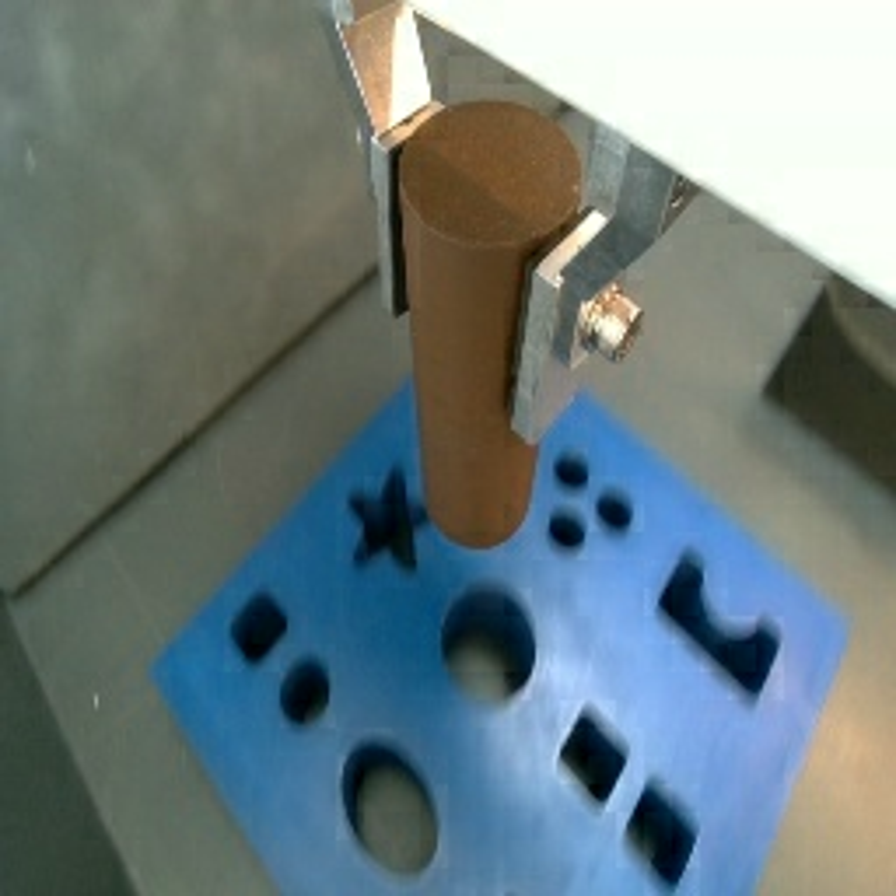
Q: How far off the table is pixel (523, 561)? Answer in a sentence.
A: Relative to the table, the height of pixel (523, 561) is 1.9 inches.
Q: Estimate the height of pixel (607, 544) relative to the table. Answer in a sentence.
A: Relative to the table, the height of pixel (607, 544) is 1.9 inches.
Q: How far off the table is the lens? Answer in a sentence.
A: The camera is 11.5 inches above the table.
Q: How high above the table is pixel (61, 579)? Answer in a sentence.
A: Pixel (61, 579) is 0.0 inches above the table.
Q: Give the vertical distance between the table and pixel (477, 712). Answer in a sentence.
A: Relative to the table, the height of pixel (477, 712) is 1.9 inches.
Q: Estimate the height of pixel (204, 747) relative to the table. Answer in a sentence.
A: Pixel (204, 747) is 1.9 inches above the table.
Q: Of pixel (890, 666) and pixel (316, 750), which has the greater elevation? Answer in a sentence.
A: The one that's higher is pixel (316, 750).
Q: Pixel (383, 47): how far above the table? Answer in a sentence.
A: Relative to the table, the height of pixel (383, 47) is 8.8 inches.
